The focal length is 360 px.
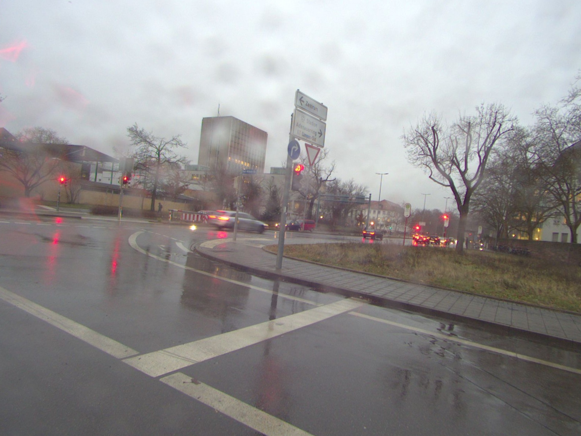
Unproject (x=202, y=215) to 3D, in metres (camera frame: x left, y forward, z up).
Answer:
(7.69, 31.60, 0.21)

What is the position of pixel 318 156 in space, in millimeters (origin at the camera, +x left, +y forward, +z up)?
(-899, 11742, 1908)

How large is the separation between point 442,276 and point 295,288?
5727mm

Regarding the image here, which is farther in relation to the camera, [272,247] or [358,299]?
[272,247]

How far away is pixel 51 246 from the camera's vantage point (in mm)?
10329

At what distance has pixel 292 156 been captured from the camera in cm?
1109

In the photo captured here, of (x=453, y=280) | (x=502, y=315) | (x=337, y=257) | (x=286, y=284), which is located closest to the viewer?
(x=502, y=315)

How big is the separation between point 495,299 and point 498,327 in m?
2.85

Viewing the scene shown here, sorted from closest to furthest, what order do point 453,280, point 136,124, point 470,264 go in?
point 453,280
point 470,264
point 136,124

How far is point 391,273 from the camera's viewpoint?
11.7 meters

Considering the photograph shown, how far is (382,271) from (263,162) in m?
5.27

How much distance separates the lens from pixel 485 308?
27.8ft

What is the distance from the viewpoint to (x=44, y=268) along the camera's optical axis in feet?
24.7

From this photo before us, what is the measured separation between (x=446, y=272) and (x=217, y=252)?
8155 mm

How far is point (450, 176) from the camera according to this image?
2513cm

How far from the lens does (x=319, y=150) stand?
11828 mm

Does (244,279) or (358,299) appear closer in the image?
(358,299)

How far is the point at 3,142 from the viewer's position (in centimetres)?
1092

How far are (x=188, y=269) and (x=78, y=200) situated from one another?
53217 millimetres

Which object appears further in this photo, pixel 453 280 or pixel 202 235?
pixel 202 235

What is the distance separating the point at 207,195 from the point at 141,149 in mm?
26165

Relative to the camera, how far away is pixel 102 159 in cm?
7744

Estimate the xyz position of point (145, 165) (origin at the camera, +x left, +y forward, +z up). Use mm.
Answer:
(20333, 51073, 7103)
